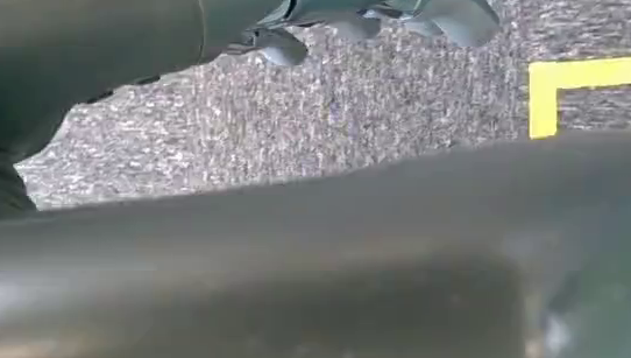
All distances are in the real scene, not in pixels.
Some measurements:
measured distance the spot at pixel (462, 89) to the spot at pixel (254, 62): 14 inches.
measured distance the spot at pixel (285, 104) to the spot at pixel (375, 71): 6 inches.
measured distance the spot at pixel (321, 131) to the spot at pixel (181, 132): 11 inches.
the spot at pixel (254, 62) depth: 34 inches.
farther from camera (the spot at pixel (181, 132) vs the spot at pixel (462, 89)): The spot at pixel (181, 132).
